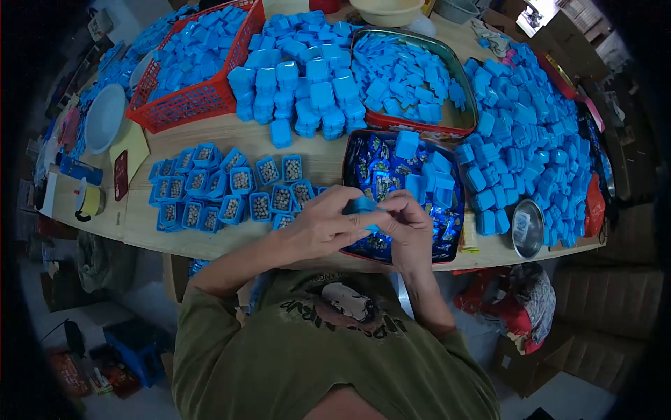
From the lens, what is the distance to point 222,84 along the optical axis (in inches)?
13.75

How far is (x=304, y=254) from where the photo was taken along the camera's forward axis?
272 millimetres

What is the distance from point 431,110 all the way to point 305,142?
331mm

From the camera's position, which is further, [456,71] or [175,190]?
[456,71]

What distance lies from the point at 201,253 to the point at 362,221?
15.11 inches

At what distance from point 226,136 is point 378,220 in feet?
1.395

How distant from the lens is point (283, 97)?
0.378 m

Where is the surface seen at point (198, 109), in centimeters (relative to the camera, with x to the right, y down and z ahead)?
(-38.4, -28.2, 41.8)

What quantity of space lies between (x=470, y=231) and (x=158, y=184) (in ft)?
2.440

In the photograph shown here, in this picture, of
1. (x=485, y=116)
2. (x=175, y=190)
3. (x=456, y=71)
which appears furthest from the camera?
(x=456, y=71)

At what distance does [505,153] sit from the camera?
0.459 meters

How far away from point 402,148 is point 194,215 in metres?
0.462

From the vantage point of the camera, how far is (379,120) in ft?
1.397

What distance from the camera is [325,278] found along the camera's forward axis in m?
0.393

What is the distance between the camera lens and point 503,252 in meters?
0.465

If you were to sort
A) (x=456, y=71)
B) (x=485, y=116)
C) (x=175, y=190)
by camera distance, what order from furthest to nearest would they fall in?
1. (x=456, y=71)
2. (x=485, y=116)
3. (x=175, y=190)

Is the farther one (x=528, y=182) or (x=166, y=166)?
(x=528, y=182)

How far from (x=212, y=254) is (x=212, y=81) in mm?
381

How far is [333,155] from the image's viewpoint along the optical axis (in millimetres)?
458

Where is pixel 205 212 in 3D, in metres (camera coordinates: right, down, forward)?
(-0.301, -0.007, 0.400)

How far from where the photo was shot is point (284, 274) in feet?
1.382

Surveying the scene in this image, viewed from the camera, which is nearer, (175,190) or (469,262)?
(175,190)

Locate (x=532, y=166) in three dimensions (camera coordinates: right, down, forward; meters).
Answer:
(0.519, -0.136, 0.404)
